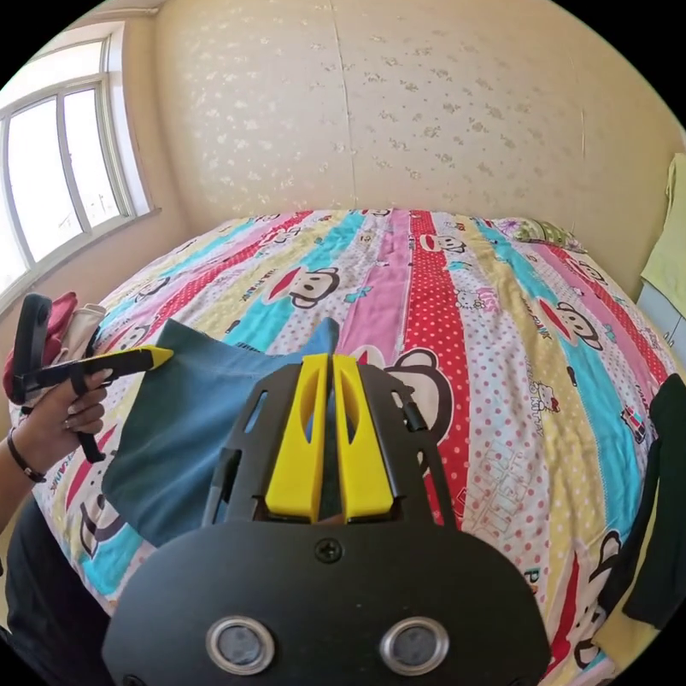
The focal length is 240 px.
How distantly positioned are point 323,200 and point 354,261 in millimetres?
808

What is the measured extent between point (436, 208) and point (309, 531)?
135.3 centimetres

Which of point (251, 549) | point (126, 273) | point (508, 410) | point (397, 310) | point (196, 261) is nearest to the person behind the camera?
point (251, 549)

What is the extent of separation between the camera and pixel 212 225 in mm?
1412

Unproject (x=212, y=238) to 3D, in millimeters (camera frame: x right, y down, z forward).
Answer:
(-648, -541, 1052)

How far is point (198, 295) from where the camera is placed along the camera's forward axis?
53.3 cm

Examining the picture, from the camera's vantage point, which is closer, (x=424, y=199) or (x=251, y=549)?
(x=251, y=549)

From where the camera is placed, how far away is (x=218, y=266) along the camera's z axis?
0.71 m

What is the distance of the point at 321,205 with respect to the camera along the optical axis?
4.000 ft

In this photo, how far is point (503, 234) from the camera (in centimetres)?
85.5

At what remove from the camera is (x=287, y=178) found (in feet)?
3.78

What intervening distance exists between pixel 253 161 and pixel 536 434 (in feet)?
5.33

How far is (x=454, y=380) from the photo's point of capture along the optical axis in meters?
0.29

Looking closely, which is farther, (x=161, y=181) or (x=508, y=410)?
(x=161, y=181)

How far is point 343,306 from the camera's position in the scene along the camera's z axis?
0.46 meters

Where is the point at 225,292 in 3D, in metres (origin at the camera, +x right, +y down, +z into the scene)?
(-0.275, -0.124, 0.524)

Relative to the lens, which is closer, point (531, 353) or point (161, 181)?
point (531, 353)

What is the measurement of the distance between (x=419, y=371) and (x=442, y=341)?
78 millimetres

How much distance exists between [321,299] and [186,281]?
47.9 cm

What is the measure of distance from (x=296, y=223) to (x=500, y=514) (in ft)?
3.86

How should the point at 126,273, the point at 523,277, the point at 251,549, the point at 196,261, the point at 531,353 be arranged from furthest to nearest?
the point at 126,273, the point at 196,261, the point at 523,277, the point at 531,353, the point at 251,549

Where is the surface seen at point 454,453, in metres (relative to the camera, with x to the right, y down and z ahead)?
(0.119, 0.113, 0.221)

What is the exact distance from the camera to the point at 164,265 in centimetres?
83.7
